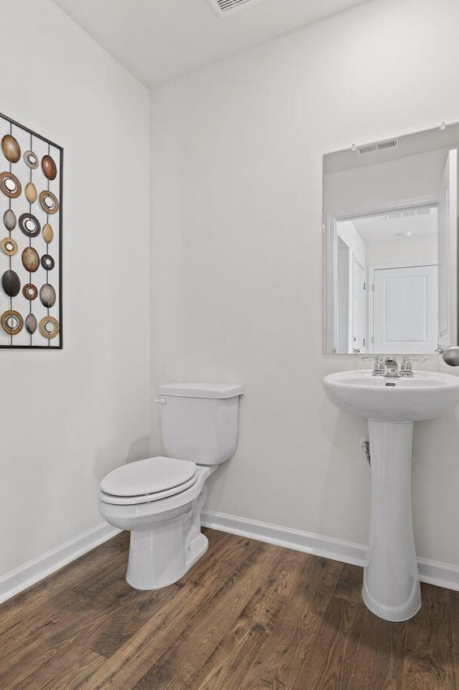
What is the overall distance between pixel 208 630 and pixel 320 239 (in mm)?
1662

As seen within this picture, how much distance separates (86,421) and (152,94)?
6.34 feet

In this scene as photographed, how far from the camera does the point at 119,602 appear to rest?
5.14 ft

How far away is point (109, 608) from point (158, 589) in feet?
0.67

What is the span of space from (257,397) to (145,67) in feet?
6.28

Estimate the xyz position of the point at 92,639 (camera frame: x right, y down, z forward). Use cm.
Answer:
(-47, 100, 138)

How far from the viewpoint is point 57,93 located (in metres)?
1.85

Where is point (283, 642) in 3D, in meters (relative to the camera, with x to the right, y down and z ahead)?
(0.18, 1.01, 1.37)

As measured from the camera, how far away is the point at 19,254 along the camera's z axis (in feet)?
5.49

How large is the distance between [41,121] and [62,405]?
1.26m

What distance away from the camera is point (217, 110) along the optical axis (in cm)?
220

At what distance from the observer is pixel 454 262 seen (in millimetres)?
1640

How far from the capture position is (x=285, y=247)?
2.01 meters

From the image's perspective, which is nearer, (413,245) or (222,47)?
(413,245)

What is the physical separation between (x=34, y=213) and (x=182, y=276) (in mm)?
831

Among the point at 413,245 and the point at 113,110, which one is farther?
the point at 113,110

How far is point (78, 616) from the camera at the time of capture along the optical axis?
4.88 ft

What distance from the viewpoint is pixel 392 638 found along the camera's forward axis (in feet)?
4.55

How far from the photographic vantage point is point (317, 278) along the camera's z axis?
1932mm

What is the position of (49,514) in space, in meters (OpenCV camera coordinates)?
(-0.80, 0.76, 1.80)
